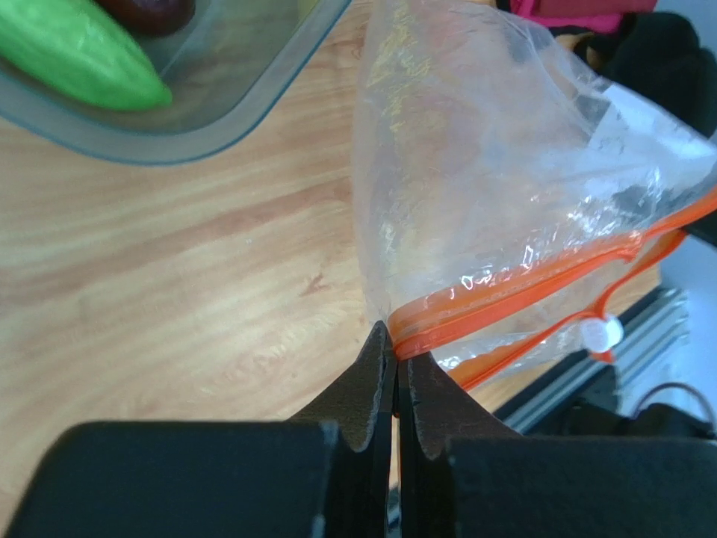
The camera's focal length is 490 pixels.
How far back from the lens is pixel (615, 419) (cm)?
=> 50.4 centimeters
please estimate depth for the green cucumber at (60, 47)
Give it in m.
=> 0.235 meters
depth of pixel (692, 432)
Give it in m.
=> 0.445 meters
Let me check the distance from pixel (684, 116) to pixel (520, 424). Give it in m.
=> 0.370 meters
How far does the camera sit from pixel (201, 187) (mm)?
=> 320 millimeters
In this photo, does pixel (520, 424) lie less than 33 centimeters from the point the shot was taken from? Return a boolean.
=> false
